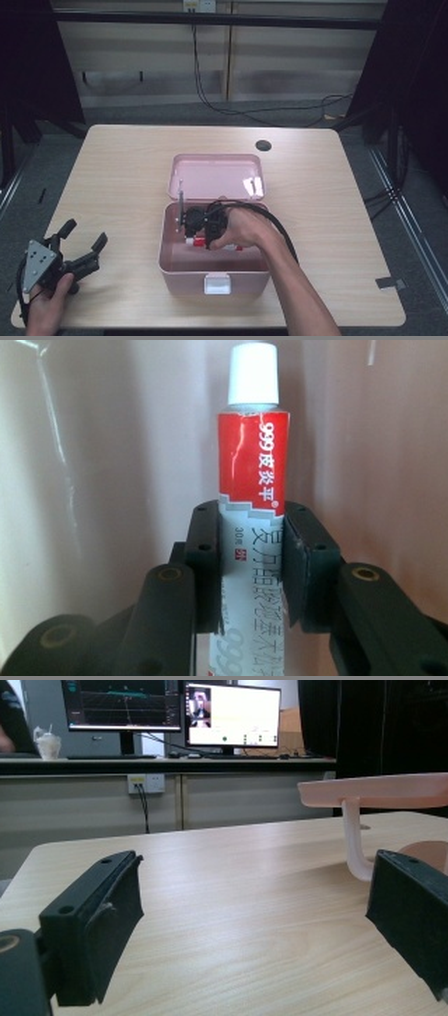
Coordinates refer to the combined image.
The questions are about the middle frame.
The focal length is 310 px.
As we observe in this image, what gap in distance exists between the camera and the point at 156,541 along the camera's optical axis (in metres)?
0.123

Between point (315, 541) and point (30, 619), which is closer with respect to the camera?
point (315, 541)

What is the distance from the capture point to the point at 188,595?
6.4cm

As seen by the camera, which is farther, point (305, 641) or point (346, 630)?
point (305, 641)

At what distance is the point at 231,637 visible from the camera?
0.310ft

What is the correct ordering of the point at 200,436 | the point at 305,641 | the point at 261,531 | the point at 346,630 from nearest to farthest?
the point at 346,630, the point at 261,531, the point at 200,436, the point at 305,641

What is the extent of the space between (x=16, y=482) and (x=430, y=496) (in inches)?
6.43

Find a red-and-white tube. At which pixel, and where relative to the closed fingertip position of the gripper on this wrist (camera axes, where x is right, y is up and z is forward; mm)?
(251, 490), offset (0, 11, -26)

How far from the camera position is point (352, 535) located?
12.7 centimetres

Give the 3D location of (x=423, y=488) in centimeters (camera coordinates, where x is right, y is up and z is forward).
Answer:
(8.1, 0.8, 12.3)

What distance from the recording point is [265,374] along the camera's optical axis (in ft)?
0.264

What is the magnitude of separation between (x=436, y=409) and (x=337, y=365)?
42mm

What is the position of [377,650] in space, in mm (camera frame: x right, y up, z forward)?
(27, -25, 53)

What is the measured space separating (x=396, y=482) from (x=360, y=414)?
1.23 inches

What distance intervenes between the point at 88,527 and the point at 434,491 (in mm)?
140

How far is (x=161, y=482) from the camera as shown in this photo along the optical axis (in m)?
0.117

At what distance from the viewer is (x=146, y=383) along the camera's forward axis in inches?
4.23

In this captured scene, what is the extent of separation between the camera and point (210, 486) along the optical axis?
118 millimetres
